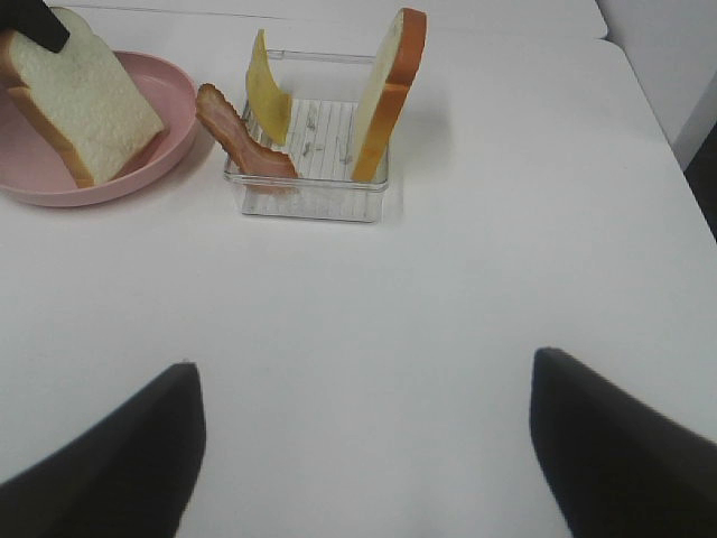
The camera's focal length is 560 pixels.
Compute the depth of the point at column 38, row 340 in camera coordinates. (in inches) ~15.6 in
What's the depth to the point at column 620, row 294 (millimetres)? ~432 mm
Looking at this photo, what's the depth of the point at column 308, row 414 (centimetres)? ~36.4 cm
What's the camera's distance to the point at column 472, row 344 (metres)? ~0.400 m
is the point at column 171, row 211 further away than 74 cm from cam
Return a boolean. false
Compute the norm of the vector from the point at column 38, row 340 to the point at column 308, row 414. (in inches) ~7.8 in
